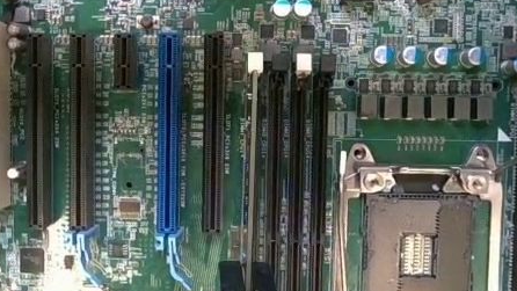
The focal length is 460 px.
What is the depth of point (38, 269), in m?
0.219
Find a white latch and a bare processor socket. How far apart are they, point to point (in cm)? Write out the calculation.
White latch: at (255, 64), depth ≈ 19.3 cm
Bare processor socket: at (416, 242), depth ≈ 21.0 cm
Gap in the image plane ≈ 11.1 cm
Depth gap = 21.0 - 19.3 = 1.7 cm
Straight-line distance = √(gap in the image plane² + depth gap²) = √(11.1² + 1.7²) = 11.2 cm
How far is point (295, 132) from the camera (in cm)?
20.9
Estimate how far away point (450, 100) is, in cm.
20.4
